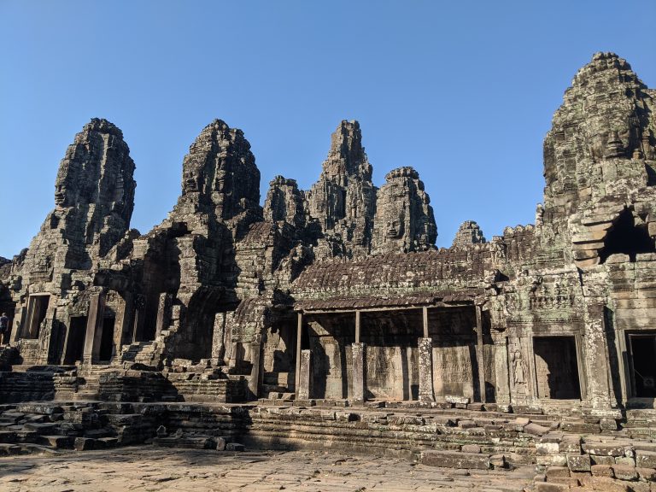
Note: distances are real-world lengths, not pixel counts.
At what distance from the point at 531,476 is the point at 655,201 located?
9.55 metres

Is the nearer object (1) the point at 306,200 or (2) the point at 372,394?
(2) the point at 372,394

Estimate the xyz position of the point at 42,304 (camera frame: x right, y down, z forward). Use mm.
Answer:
(-16518, 3383, 30516)

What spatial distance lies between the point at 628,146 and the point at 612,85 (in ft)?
8.12

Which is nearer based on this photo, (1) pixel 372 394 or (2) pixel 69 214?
(1) pixel 372 394

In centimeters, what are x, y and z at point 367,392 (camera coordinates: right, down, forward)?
(142, 523, 1886)

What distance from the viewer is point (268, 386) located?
18.5m

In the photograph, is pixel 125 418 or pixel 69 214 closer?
pixel 125 418

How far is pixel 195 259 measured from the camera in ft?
79.7

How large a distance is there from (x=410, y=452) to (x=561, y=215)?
11.0 metres

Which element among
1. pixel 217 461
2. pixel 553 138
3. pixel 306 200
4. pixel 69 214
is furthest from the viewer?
pixel 306 200

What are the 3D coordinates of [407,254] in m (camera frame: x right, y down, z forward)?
(3.00, 0.34, 20.05)

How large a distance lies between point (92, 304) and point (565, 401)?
733 inches

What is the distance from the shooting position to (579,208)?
54.1 ft

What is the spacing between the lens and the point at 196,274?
2405cm

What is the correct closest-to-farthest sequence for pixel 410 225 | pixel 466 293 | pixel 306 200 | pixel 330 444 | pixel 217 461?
pixel 217 461 → pixel 330 444 → pixel 466 293 → pixel 410 225 → pixel 306 200

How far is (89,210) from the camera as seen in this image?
3462 centimetres

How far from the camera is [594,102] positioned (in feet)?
58.5

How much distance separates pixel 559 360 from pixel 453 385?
3.49m

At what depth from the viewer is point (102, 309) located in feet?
74.5

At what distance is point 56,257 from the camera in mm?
30562

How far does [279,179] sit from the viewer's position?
57.7m

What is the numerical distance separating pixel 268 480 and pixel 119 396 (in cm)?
1004
